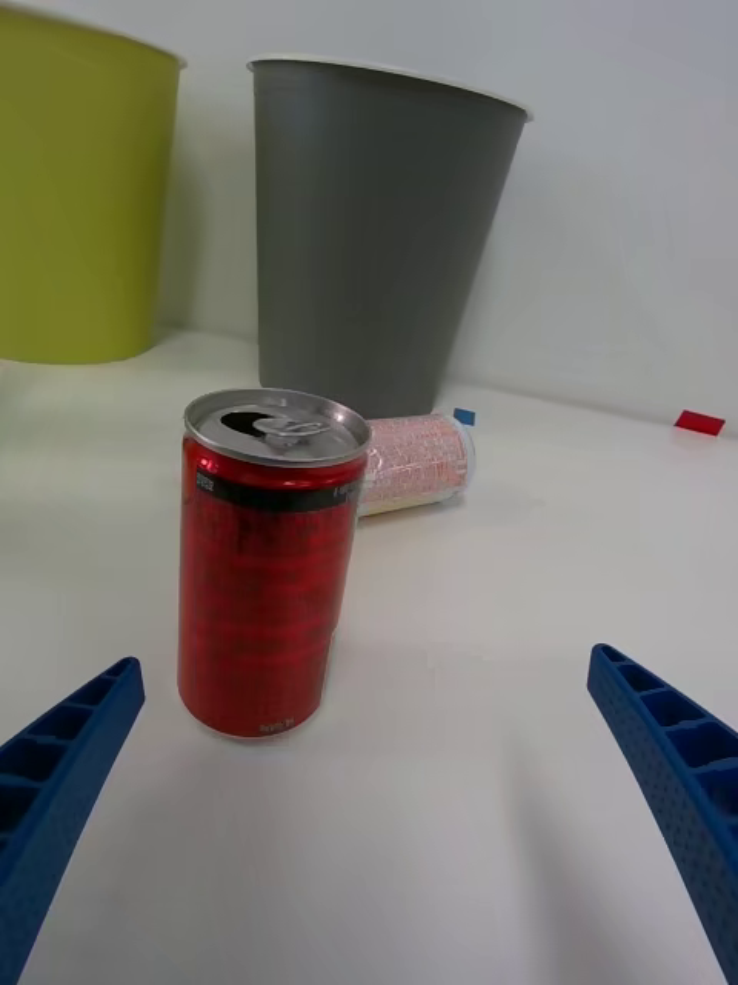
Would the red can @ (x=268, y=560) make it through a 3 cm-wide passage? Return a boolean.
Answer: false
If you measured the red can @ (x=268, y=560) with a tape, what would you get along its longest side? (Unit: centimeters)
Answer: around 11.2 cm
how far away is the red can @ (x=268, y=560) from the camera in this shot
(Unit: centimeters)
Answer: I'd say 16.0 cm.
